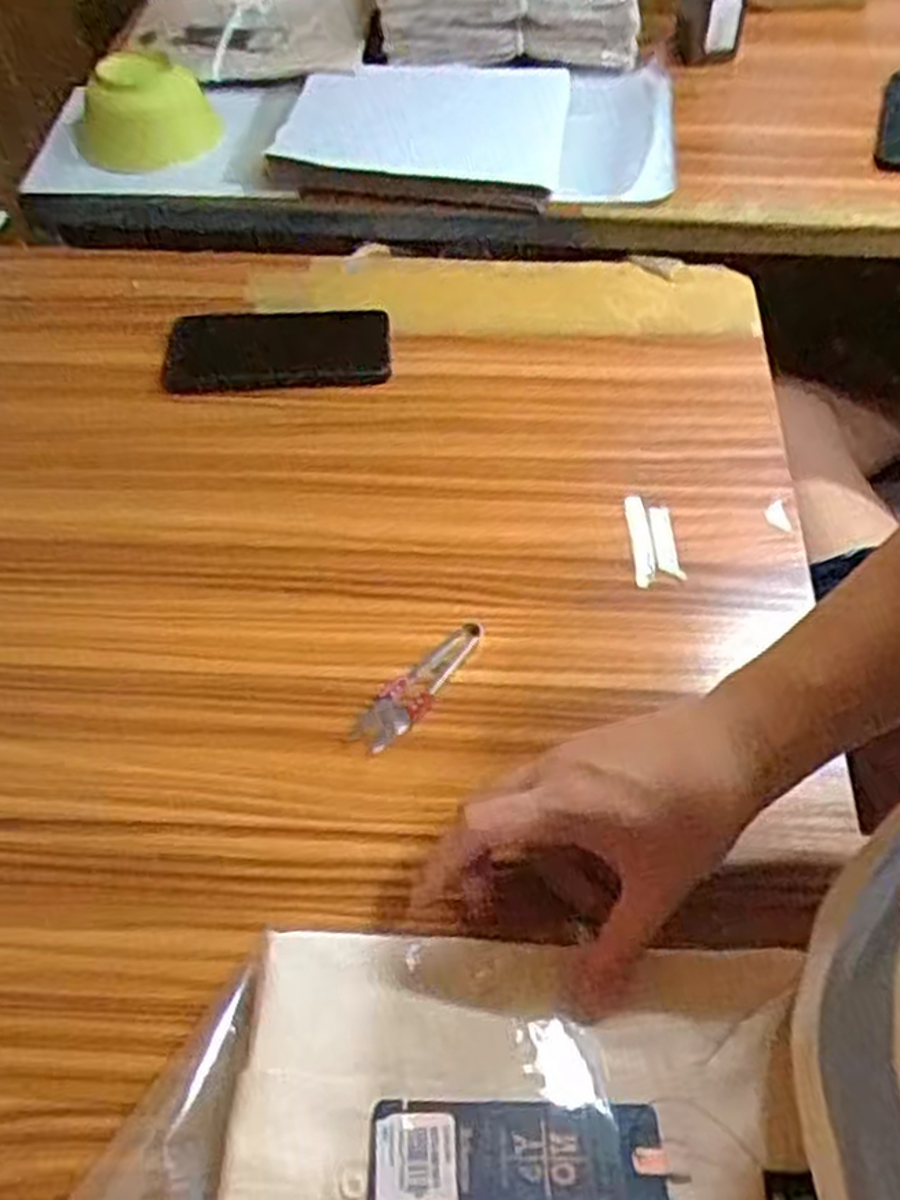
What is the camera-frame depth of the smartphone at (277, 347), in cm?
77.7
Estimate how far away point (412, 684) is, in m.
0.58
